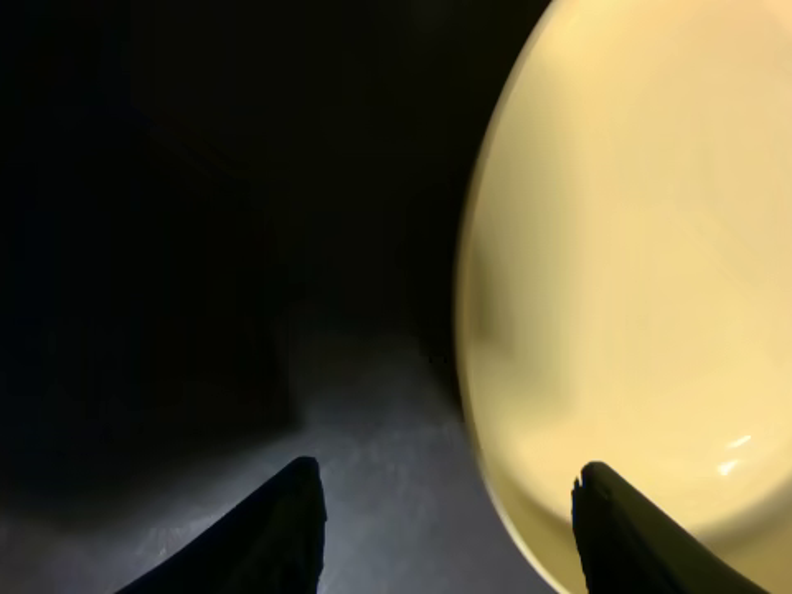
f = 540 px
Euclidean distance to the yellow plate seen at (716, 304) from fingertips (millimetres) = 98
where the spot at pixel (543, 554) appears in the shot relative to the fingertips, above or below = below
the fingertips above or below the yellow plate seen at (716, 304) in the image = below
